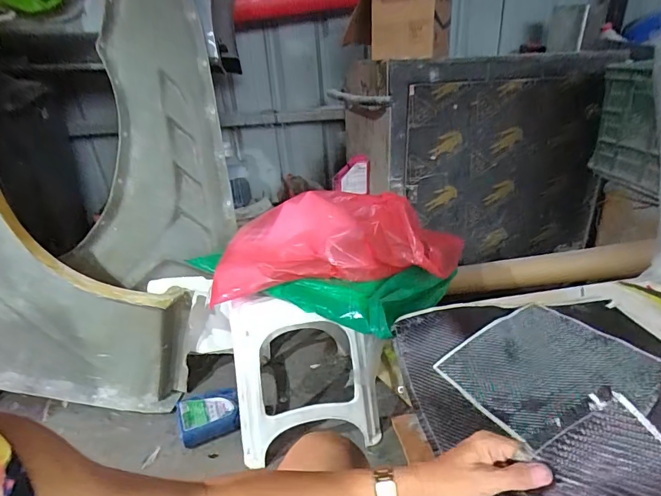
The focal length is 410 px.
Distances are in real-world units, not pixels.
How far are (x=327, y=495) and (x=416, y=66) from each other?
1027mm

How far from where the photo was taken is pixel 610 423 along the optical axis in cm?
33.5

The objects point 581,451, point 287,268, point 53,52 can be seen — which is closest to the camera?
point 581,451

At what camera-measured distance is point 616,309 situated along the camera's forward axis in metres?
0.791

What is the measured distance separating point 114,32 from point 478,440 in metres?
1.340

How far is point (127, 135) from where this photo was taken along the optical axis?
3.770ft

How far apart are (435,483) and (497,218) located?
110.3 centimetres

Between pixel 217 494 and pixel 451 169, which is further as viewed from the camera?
pixel 451 169

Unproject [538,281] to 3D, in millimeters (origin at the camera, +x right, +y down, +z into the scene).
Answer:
(541, 87, 1060)

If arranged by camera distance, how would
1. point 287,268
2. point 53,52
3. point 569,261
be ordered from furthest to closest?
point 53,52
point 569,261
point 287,268

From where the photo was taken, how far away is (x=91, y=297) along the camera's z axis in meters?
1.045

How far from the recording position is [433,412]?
0.628 m

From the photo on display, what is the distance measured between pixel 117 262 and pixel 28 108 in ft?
1.721

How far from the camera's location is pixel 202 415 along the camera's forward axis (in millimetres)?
1059

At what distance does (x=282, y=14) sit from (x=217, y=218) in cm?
73.2

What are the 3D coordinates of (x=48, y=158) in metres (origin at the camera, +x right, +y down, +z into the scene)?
(-0.887, -0.282, 1.283)

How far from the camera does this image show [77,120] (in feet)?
5.510

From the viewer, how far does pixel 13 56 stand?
3.656 ft

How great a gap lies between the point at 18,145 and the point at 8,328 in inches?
21.20

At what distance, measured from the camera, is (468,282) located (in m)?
1.137

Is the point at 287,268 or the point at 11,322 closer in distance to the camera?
the point at 287,268

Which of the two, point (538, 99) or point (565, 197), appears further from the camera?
point (565, 197)

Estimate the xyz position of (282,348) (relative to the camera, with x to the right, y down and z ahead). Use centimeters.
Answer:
(-15.9, 32.9, 133.6)
